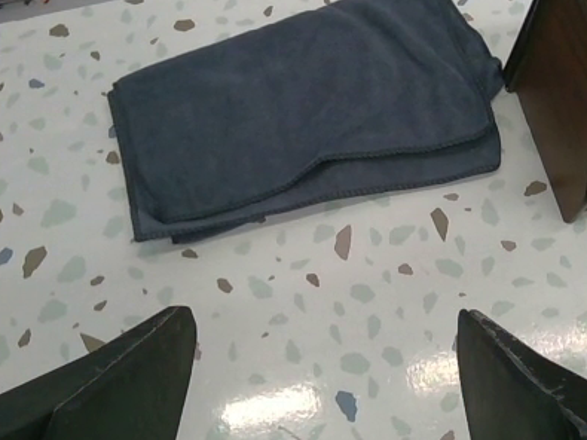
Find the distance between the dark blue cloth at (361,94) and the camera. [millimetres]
467 millimetres
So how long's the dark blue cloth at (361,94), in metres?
0.314 metres
